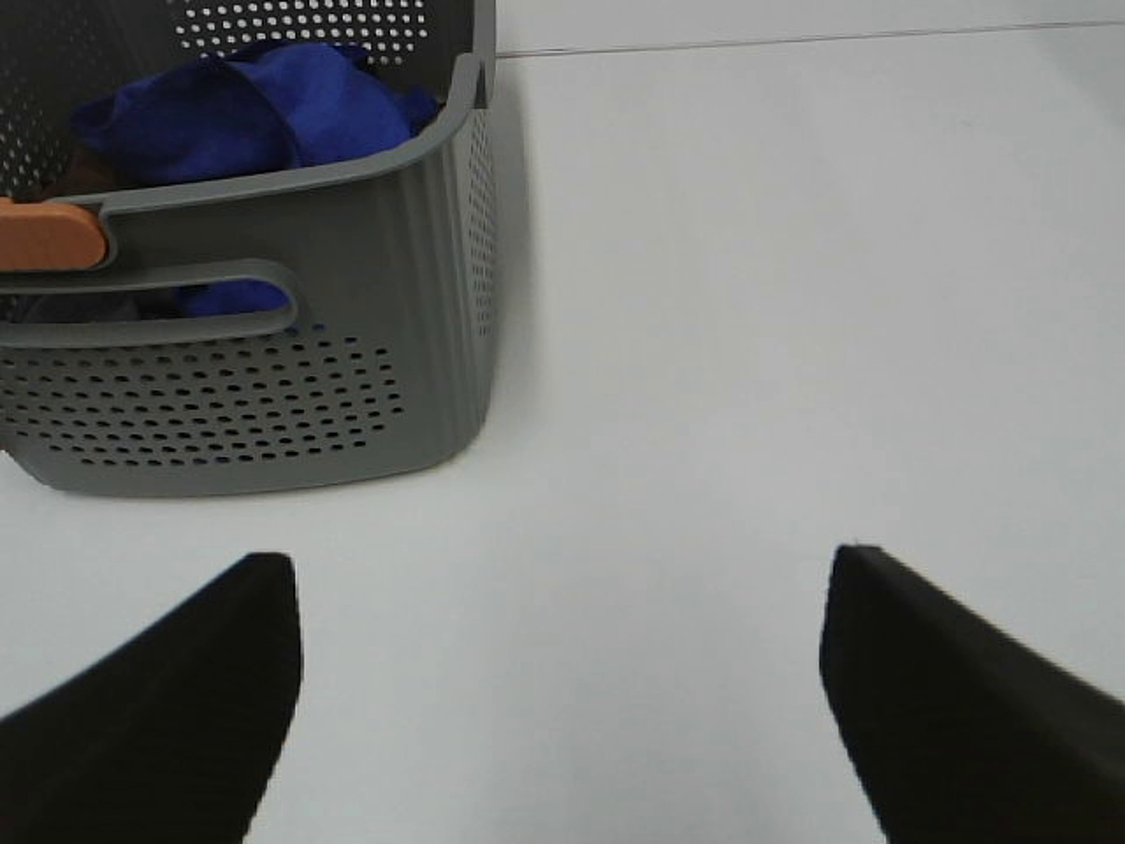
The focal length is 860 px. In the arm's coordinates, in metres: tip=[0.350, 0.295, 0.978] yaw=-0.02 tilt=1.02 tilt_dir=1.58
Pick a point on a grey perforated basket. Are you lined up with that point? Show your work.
Grey perforated basket: at (357, 382)
Going straight down, the gripper lands: below the picture
Error right in the picture ~ -0.087 m
Error up in the picture ~ 0.177 m
Picture right, in the arm's axes = (cos(yaw), sin(yaw)) = (cos(-0.02), sin(-0.02)) = (1.000, -0.020)
Picture up, in the arm's axes = (-sin(yaw), cos(yaw)) = (0.020, 1.000)
Move = error right * picture right + error up * picture up = -0.087 * (1.000, -0.020) + 0.177 * (0.020, 1.000) = (-0.083, 0.179) m
Target = tip + move = (0.350, 0.295) + (-0.083, 0.179) = (0.267, 0.474) m
Length of the move = sqrt((-0.083)**2 + 0.179**2) = 0.197 m
Lined up (within 0.02 m)? 0.197 >= 0.02, so no
